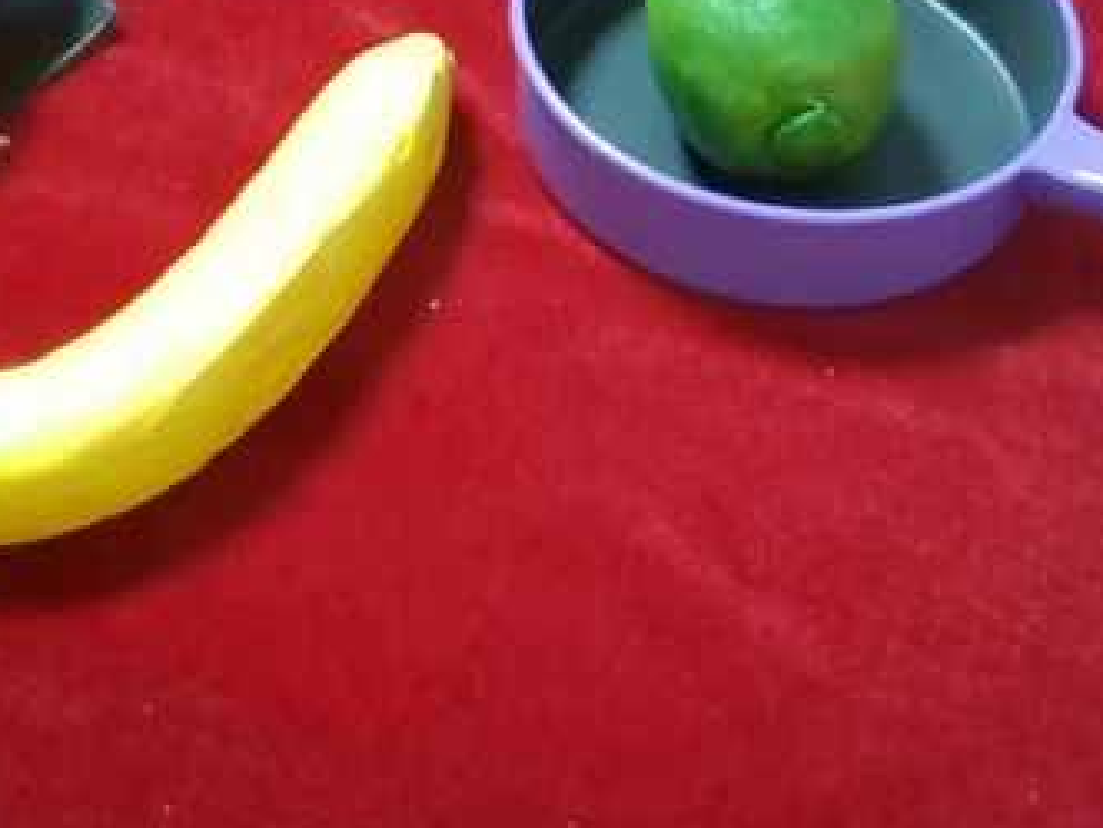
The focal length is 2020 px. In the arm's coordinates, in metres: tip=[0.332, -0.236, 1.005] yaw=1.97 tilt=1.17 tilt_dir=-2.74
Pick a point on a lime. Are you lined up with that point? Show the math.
Lime: pixel (775, 31)
Spot straight below the gripper: below the picture
Offset right in the picture ≈ 0.087 m
Offset up in the picture ≈ 0.289 m
Picture right, in the arm's axes = (cos(yaw), sin(yaw)) = (cos(1.97), sin(1.97)) = (-0.389, 0.921)
Picture up, in the arm's axes = (-sin(yaw), cos(yaw)) = (-0.921, -0.389)
Move = offset right * picture right + offset up * picture up = 0.087 * (-0.389, 0.921) + 0.289 * (-0.921, -0.389) = (-0.300, -0.032) m
New position = tip + move = (0.332, -0.236) + (-0.300, -0.032) = (0.032, -0.268) m
Length of the move = sqrt((-0.300)^2 + (-0.032)^2) = 0.302 m
Lined up (within 0.02 m)? 0.302 >= 0.02, so no
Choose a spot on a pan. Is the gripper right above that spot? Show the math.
Pan: pixel (609, 167)
Spot straight below the gripper: below the picture
Offset right in the picture ≈ 0.048 m
Offset up in the picture ≈ 0.270 m
Picture right, in the arm's axes = (cos(yaw), sin(yaw)) = (cos(1.97), sin(1.97)) = (-0.389, 0.921)
Picture up, in the arm's axes = (-sin(yaw), cos(yaw)) = (-0.921, -0.389)
Move = offset right * picture right + offset up * picture up = 0.048 * (-0.389, 0.921) + 0.270 * (-0.921, -0.389) = (-0.267, -0.061) m
New position = tip + move = (0.332, -0.236) + (-0.267, -0.061) = (0.065, -0.297) m
Length of the move = sqrt((-0.267)^2 + (-0.061)^2) = 0.274 m
Lined up (within 0.02 m)? 0.274 >= 0.02, so no
